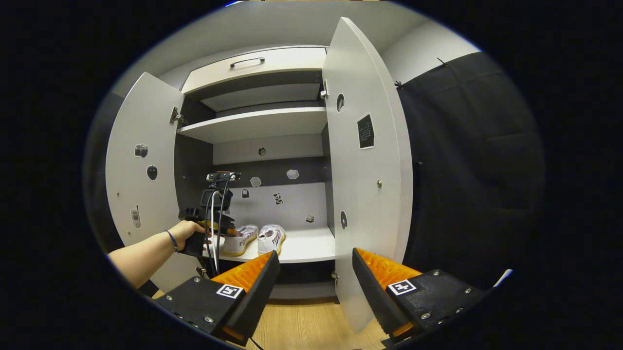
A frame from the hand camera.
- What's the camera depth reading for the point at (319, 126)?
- 54.1 cm.
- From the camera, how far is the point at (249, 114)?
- 38.5 cm.
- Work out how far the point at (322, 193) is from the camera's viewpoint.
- 66.5 cm.
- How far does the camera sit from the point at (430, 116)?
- 67.5 cm.
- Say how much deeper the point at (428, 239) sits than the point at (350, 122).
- 47.7 cm.
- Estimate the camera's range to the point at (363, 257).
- 12.6 cm.
